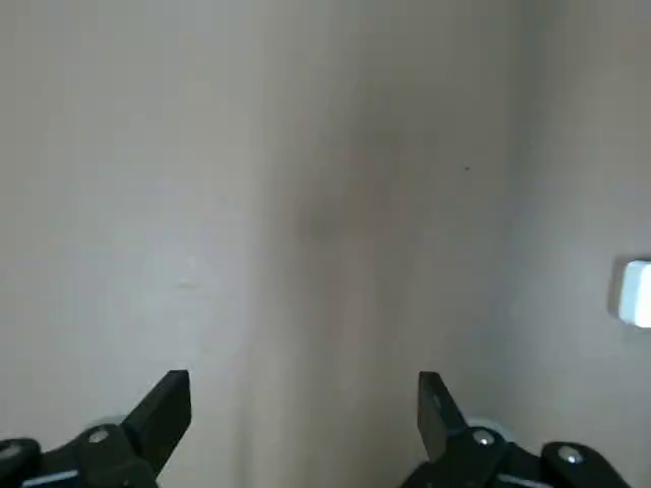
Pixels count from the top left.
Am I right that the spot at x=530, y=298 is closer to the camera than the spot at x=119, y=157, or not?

No

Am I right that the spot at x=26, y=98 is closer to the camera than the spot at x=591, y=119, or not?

Yes

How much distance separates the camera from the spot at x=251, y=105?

Its depth is about 17.4 inches.

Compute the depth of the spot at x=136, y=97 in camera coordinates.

I'd estimate 16.6 inches.

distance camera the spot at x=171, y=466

18.7 inches, roughly.

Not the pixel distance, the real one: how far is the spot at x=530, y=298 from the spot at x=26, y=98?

Best guess: 25.0 inches.

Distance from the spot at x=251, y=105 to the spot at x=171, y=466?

approx 17.3 inches

